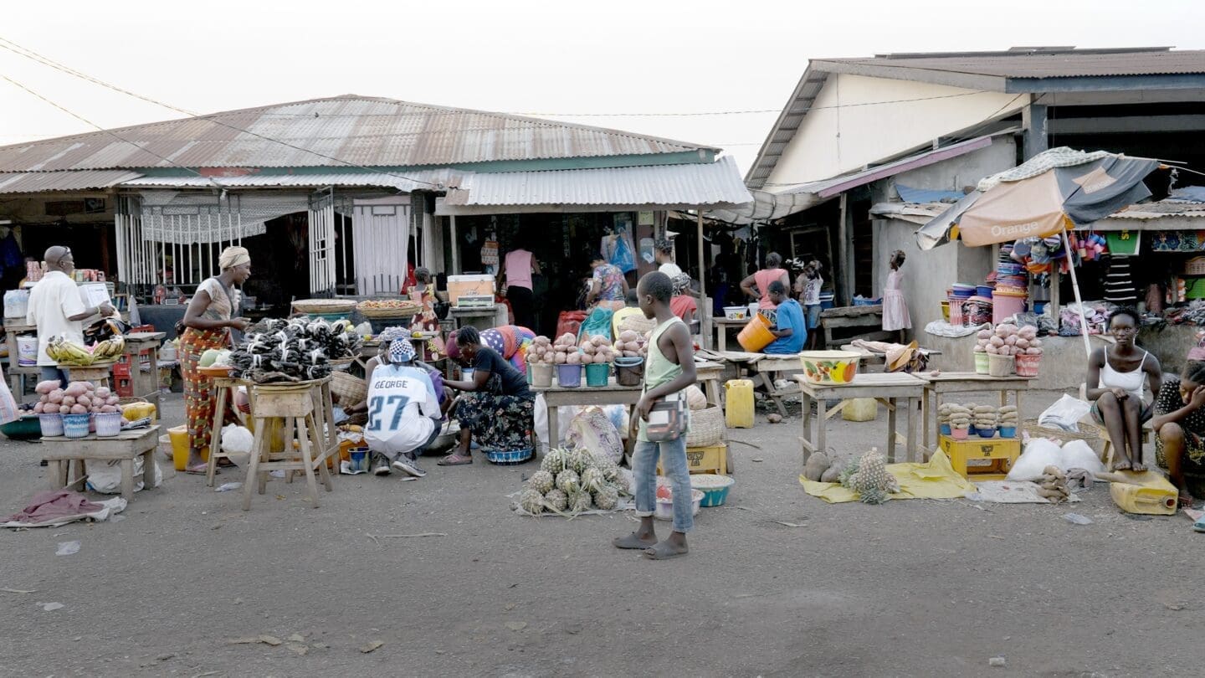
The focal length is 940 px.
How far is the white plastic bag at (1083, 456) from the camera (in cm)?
711.3
